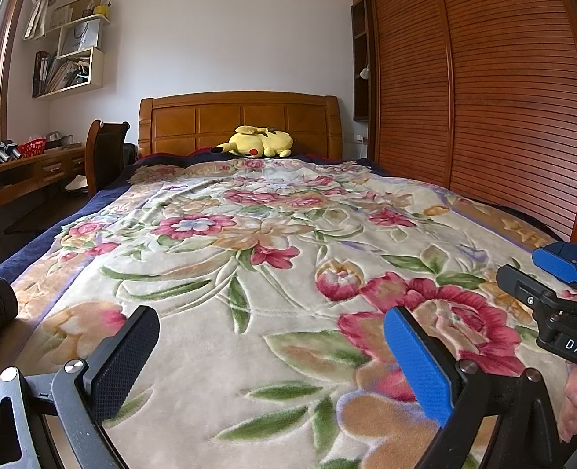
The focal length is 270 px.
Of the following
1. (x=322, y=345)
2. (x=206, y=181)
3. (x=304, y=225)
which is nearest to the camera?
(x=322, y=345)

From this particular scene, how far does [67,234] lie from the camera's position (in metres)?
0.509

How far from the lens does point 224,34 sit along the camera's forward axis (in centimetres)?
143.5

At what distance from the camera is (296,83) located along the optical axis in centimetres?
167.8

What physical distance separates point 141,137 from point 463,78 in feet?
5.911

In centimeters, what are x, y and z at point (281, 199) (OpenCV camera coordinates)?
(-2.1, -10.8, 84.5)

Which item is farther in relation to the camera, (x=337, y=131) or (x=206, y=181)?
(x=337, y=131)

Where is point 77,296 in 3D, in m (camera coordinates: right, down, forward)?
(-0.306, 0.092, 0.300)

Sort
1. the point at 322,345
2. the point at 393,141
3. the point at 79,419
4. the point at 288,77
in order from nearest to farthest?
the point at 79,419, the point at 322,345, the point at 393,141, the point at 288,77

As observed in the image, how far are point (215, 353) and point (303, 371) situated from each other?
96mm

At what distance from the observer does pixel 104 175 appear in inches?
39.80

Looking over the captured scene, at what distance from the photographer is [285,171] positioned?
51.95 inches

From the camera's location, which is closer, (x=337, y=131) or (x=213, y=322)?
(x=213, y=322)

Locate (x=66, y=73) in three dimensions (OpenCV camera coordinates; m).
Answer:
(-1.446, -1.087, 1.089)

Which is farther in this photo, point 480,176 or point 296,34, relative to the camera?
point 296,34

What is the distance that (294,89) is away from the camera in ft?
5.555

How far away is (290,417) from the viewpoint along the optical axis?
196 millimetres

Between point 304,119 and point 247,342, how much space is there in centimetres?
170.1

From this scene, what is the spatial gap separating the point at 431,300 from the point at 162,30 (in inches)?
81.30

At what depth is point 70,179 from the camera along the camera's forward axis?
3.917ft

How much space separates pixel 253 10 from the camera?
1401mm

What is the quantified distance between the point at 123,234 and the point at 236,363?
0.452 meters

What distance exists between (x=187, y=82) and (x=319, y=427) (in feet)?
6.238
